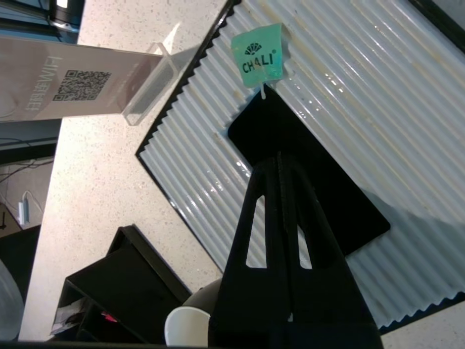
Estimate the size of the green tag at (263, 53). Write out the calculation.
Actual size ≈ 2.0 cm
Opposite edges: (255, 28), (272, 80)
Apparent size = √((272 − 255)² + (80 − 28)²) = 55 px
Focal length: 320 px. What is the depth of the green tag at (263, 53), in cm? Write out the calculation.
Distance from the camera = focal length × actual size / apparent size = 320 × 2.0 / 55 = 11.6 cm
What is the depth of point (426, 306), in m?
0.11
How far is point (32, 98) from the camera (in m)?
0.28
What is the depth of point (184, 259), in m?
0.40
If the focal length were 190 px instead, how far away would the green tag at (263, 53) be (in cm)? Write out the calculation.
Distance from the camera = focal length × actual size / apparent size = 190 × 2.0 / 55 = 6.9 cm
